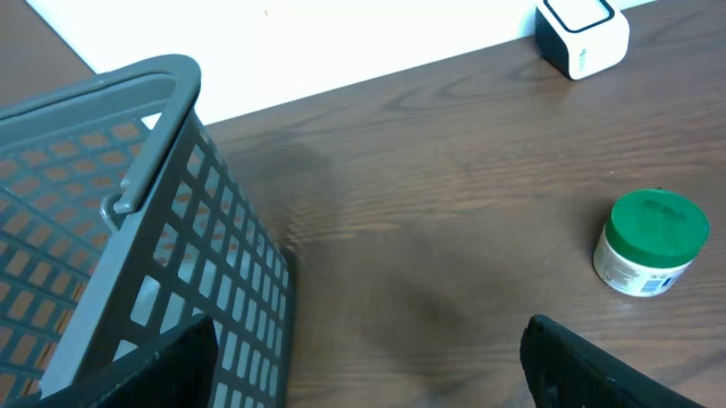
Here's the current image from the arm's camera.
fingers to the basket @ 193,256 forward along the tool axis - 15.1cm
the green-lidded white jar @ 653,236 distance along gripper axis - 18.2cm
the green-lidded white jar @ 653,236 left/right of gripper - Right
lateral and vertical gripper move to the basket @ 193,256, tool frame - 12.4cm to the left; 7.9cm down
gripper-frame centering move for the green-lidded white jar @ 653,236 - 23.3cm to the right; 8.0cm down
